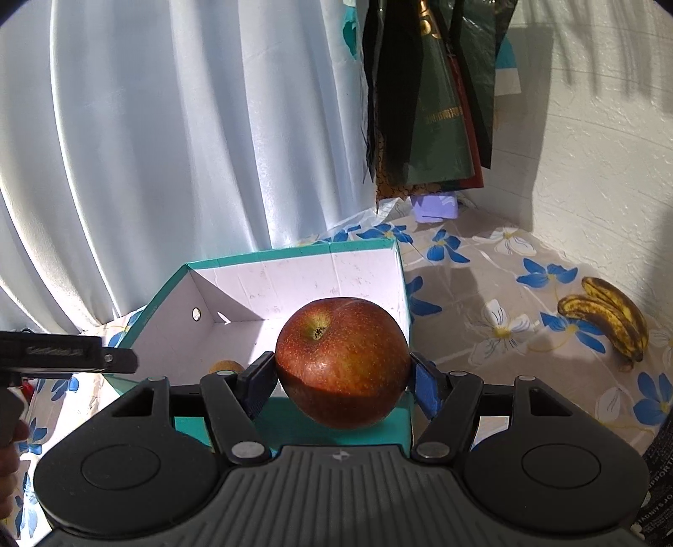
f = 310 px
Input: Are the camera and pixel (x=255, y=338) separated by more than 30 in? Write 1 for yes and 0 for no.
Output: 0
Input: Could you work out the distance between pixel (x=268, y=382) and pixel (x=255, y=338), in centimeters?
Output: 31
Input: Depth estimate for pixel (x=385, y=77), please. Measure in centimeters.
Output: 30
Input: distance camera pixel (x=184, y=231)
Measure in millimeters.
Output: 530
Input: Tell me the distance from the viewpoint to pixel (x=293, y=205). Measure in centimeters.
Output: 58
